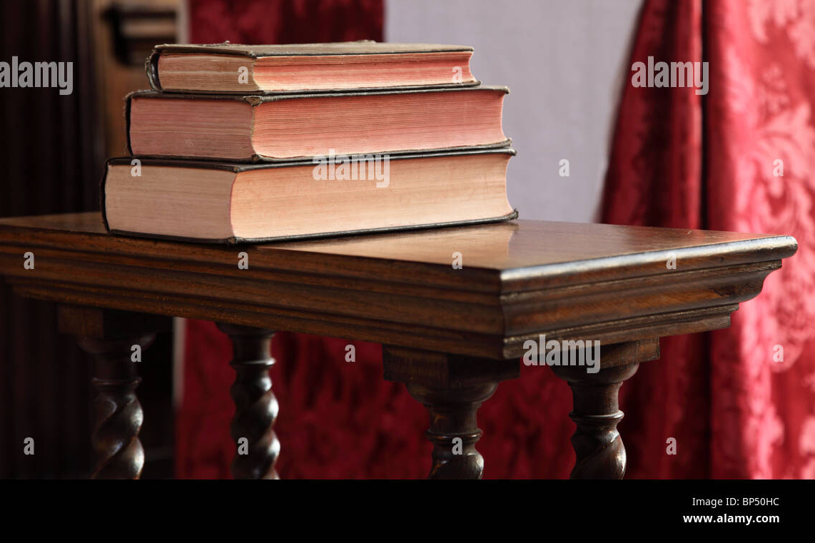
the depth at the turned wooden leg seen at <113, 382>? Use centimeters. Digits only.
156
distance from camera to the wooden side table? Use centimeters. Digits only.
125
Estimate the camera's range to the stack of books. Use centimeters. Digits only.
137
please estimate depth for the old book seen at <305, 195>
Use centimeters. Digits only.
136
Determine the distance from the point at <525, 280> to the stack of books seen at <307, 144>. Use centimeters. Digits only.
24
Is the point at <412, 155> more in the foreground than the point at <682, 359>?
yep
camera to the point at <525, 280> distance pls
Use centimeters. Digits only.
119
